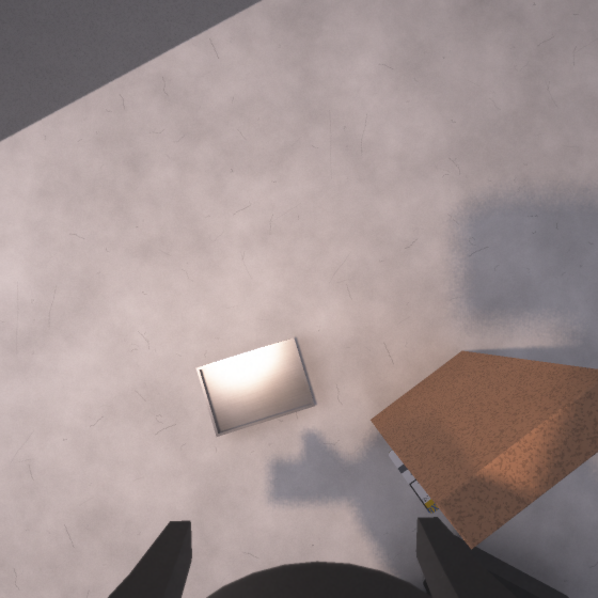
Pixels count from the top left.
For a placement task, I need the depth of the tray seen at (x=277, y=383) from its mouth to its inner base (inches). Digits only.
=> 0.3
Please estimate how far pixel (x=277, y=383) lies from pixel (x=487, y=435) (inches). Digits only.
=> 7.1
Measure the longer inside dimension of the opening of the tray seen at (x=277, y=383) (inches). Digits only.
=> 2.8
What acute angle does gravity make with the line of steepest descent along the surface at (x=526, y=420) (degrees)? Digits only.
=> 0
